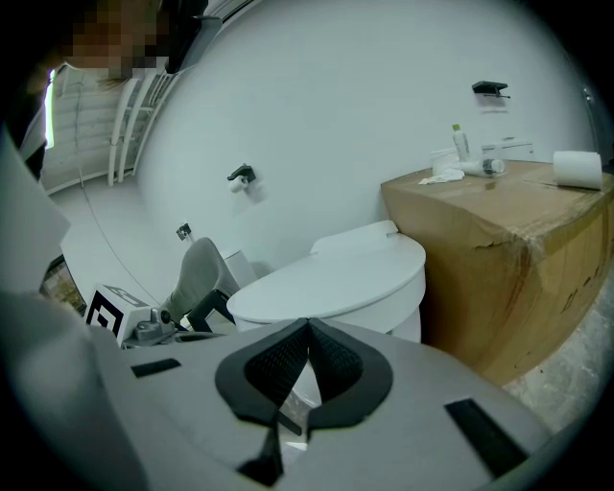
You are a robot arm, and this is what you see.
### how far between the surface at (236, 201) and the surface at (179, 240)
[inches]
49.3

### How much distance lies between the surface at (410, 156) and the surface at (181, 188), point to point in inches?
76.0

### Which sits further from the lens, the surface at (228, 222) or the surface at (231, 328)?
surface at (228, 222)

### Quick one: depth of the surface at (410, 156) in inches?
23.8

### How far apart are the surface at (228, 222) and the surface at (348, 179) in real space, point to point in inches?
39.8

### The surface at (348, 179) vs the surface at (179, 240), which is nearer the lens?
surface at (348, 179)

